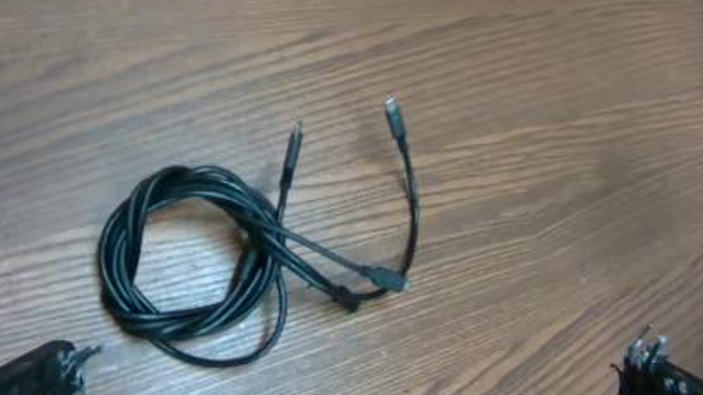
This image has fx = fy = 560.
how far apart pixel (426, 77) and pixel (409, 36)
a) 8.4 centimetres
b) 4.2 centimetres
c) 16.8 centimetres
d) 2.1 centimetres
b
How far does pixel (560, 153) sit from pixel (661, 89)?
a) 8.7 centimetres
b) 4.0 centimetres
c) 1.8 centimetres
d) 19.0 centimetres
d
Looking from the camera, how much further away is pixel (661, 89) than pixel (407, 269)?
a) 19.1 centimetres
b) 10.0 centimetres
a
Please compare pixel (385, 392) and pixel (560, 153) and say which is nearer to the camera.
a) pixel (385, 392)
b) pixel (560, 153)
a
